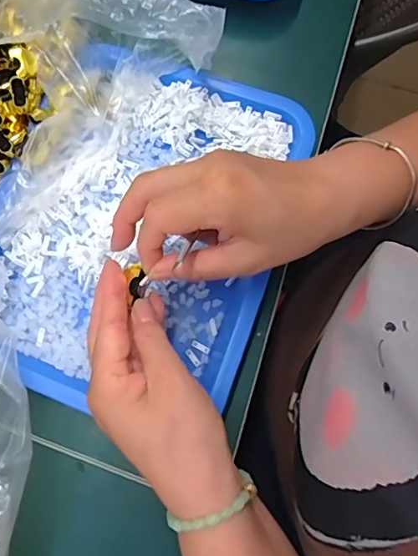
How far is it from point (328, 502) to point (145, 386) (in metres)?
0.117

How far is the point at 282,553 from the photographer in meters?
0.291

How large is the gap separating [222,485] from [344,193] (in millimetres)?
176

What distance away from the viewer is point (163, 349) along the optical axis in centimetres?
28.8

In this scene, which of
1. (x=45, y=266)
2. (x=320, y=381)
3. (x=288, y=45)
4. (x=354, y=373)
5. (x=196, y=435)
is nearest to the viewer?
(x=196, y=435)

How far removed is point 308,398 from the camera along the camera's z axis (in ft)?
1.111

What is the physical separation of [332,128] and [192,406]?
0.557 meters

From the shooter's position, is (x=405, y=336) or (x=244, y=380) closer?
(x=405, y=336)

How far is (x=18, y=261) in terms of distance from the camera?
1.203 ft

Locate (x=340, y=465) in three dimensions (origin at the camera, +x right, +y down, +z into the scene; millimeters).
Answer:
(71, 102, 285)

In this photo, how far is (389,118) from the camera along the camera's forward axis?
1315 millimetres

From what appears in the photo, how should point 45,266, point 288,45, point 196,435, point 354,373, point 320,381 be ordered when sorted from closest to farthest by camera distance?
1. point 196,435
2. point 354,373
3. point 320,381
4. point 45,266
5. point 288,45

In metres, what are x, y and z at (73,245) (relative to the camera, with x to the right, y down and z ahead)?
(-0.110, -0.026, 0.371)

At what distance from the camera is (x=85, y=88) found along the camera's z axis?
357 mm

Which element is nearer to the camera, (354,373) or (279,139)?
(354,373)

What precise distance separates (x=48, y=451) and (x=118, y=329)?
133 mm

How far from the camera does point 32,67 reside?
366mm

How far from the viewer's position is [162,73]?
1.278 feet

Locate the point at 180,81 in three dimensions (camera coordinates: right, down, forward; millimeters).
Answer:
(-24, -167, 391)

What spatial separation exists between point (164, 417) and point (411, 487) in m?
0.122

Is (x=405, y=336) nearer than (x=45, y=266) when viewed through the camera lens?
Yes

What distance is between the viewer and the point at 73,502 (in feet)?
1.157

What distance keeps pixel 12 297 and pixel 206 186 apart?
7.93 inches
